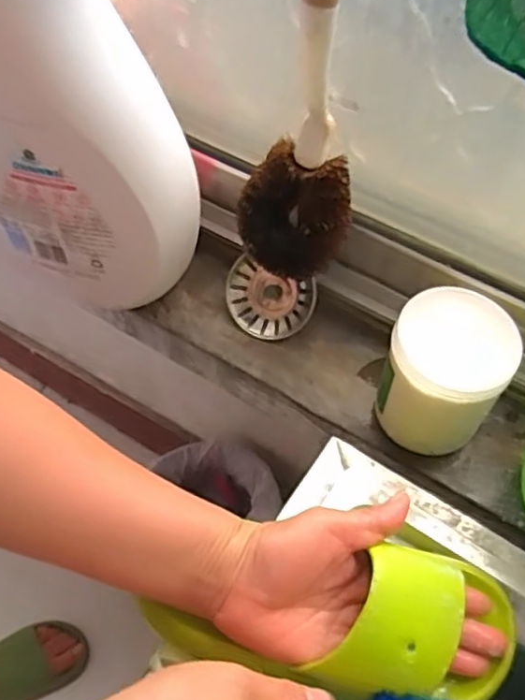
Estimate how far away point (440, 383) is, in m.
0.43
